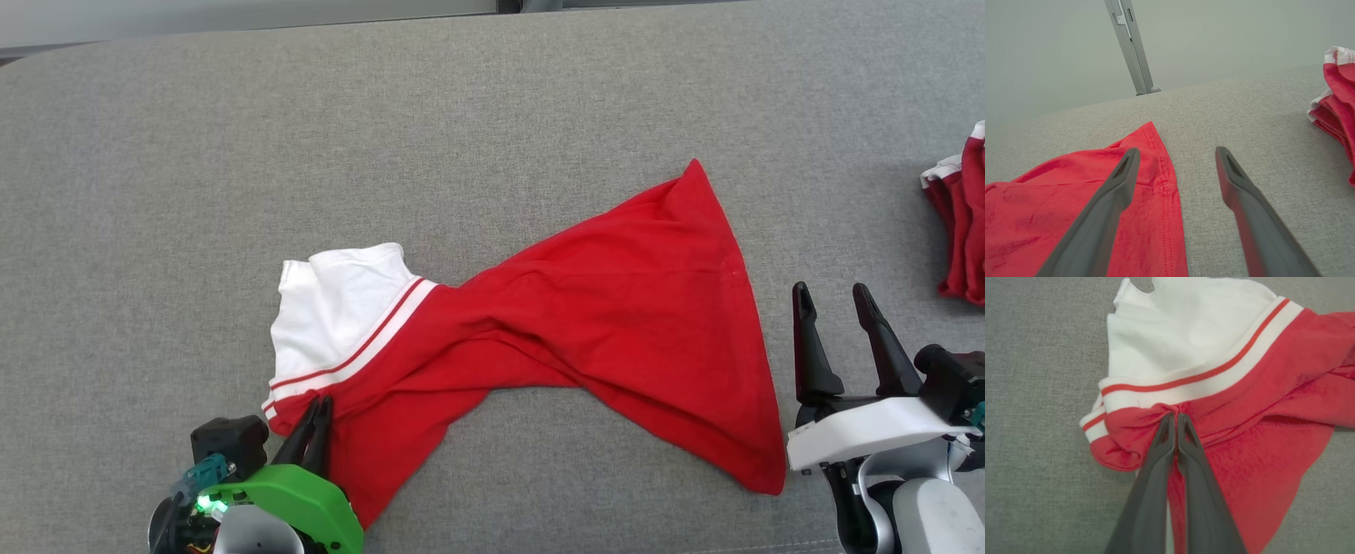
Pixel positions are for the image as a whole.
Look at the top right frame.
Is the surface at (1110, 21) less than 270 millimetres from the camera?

no

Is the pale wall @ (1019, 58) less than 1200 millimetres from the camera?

yes

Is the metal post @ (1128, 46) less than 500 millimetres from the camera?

no

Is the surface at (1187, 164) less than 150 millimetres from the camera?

no

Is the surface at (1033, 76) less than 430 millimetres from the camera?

no

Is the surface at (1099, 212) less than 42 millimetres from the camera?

no

